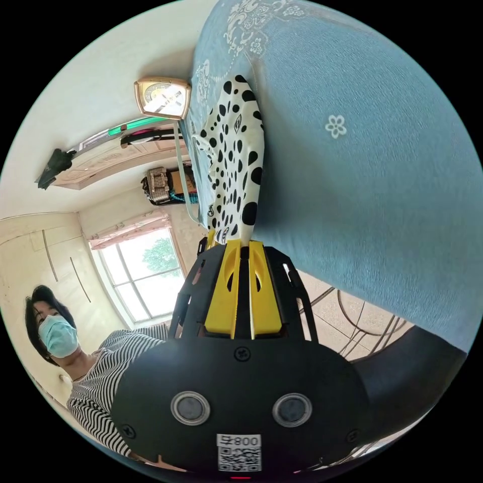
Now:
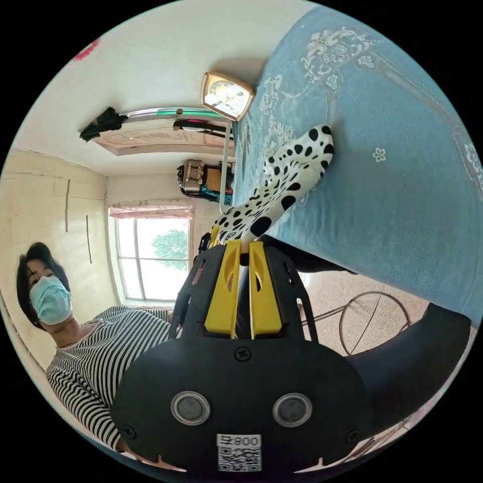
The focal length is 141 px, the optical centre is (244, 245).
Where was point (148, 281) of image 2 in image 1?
[149, 299]
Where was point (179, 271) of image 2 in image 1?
[177, 277]
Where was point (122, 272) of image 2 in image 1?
[122, 299]
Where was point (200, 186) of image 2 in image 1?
[168, 193]
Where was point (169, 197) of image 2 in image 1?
[142, 212]
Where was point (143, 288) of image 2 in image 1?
[147, 308]
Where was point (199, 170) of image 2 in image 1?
[163, 176]
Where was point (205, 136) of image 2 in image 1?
[156, 142]
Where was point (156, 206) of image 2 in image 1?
[132, 225]
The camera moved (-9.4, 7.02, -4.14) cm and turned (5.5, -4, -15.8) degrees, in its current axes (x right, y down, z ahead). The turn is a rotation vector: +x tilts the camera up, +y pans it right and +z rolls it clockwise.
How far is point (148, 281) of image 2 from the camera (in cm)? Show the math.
Match in image 1: (149, 299)
Lens distortion: too large to triangulate
Estimated depth ≈ 352.1 cm
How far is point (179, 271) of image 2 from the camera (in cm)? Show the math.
Match in image 1: (177, 277)
Lens distortion: too large to triangulate
Estimated depth ≈ 365.1 cm
